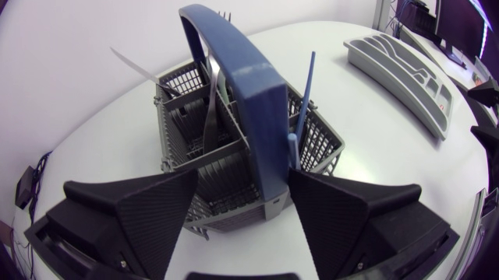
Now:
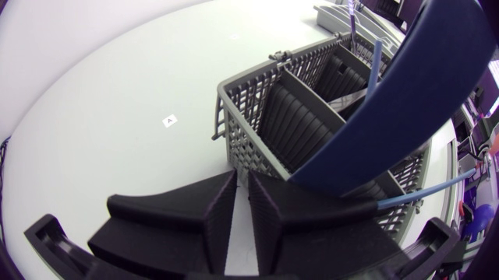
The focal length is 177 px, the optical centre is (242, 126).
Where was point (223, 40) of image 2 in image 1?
hidden
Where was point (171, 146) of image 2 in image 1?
hidden
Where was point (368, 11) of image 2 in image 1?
[407, 31]
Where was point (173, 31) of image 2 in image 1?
hidden
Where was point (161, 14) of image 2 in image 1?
hidden
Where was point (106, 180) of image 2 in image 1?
hidden
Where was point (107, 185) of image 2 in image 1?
hidden
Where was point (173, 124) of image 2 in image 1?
hidden
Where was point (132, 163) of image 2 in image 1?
hidden
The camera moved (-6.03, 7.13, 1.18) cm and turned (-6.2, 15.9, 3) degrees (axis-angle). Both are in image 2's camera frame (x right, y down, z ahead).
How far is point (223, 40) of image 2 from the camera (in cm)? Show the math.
Match in image 1: hidden, so can't triangulate
Depth ≈ 33.3 cm
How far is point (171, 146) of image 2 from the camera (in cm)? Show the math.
Match in image 1: hidden, so can't triangulate
Depth ≈ 20.6 cm
